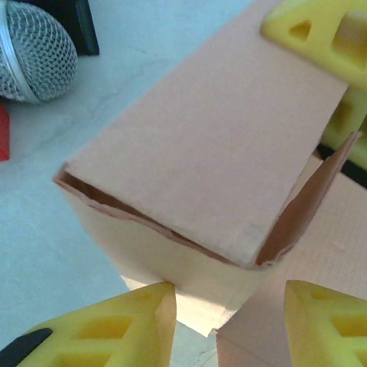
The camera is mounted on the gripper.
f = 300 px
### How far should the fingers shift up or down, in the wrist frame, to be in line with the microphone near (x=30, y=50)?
68 mm up.

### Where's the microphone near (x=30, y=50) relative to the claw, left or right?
Pretty sure it's left.

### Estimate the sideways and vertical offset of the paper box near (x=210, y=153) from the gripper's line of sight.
4 mm to the left and 52 mm up should do it.

